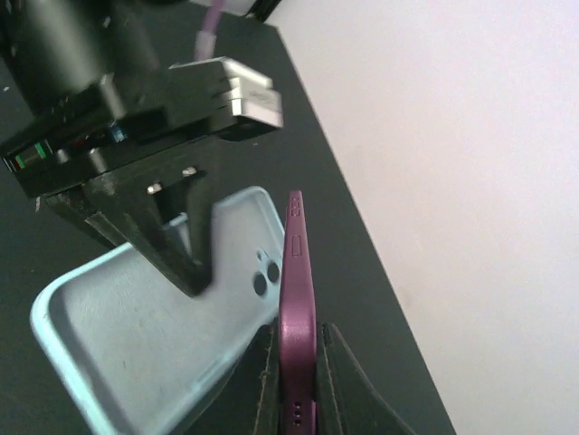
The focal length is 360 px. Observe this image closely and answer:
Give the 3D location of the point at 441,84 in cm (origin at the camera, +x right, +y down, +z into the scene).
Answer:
(23.0, -19.7, 51.9)

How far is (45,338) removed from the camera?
4.81 inches

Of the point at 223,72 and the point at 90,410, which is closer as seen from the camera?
the point at 90,410

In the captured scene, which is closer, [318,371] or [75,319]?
[318,371]

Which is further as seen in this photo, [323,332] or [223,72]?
[223,72]

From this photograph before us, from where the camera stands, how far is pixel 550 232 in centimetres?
44.9

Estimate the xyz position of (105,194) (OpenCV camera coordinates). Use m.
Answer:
(-0.069, -0.009, 0.134)

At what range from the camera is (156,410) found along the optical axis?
0.478 feet

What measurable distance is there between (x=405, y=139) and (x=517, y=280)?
0.263 m

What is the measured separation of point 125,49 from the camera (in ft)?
0.463

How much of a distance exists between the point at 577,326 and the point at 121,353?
1.768 feet

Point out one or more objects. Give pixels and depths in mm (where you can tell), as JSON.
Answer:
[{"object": "phone", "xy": [298, 263]}, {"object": "case", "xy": [136, 344], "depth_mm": 144}]

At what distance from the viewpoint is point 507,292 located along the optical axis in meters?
0.496

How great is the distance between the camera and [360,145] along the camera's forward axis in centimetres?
63.3

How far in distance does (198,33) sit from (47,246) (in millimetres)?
413

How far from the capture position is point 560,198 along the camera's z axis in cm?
43.7

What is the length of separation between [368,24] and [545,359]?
569mm

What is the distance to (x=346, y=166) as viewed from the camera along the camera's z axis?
66.1 centimetres
